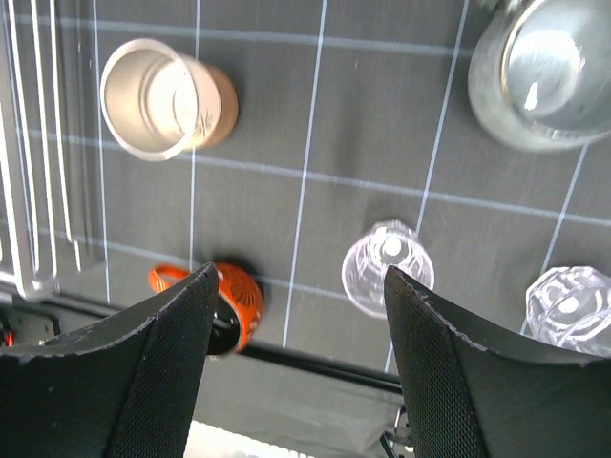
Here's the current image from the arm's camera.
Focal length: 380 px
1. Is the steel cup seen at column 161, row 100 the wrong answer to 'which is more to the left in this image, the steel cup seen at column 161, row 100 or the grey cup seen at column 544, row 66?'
no
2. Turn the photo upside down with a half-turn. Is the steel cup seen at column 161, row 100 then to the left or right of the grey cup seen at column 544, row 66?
right
